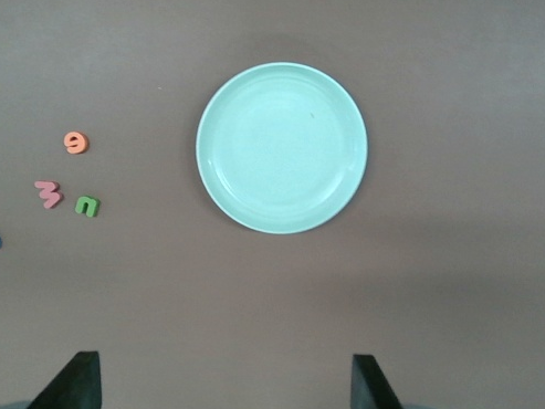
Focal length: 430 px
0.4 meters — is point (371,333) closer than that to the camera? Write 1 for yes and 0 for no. 0
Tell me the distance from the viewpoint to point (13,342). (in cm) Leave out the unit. 57.1
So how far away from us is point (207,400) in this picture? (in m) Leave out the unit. 0.591
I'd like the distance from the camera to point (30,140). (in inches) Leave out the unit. 20.4
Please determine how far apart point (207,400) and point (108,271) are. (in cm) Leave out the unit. 22.7
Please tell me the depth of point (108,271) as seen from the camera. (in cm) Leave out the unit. 55.2
